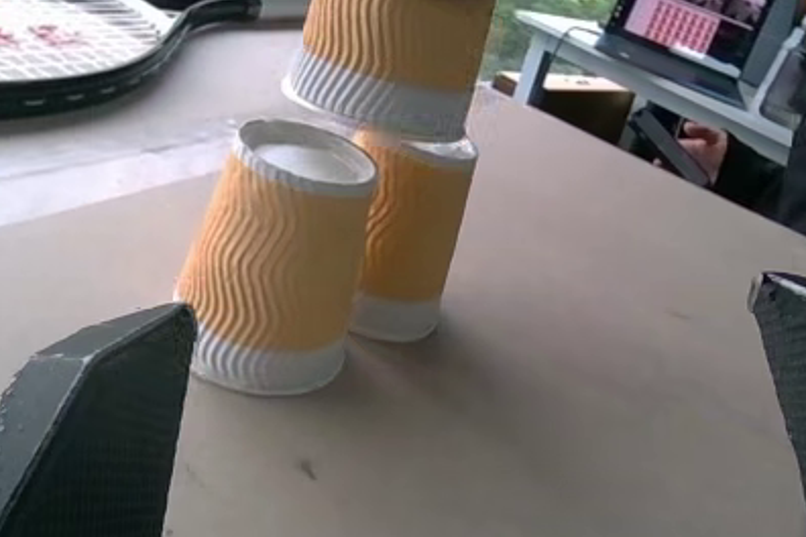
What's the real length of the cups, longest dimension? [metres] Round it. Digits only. 0.10
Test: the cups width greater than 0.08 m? No
